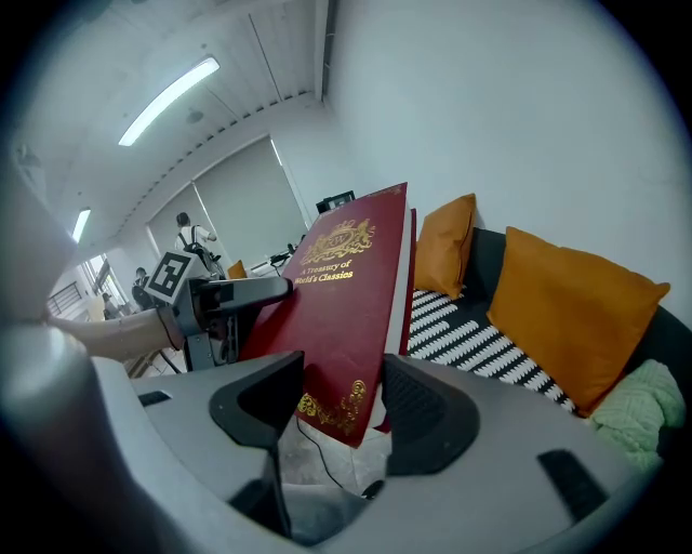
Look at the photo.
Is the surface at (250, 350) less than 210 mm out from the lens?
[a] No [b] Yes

b

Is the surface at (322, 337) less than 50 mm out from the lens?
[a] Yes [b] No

b

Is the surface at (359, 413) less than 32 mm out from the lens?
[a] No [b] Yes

a

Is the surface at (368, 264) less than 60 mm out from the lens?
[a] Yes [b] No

b

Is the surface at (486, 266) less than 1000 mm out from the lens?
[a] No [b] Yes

b

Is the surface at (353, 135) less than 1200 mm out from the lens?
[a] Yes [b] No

b

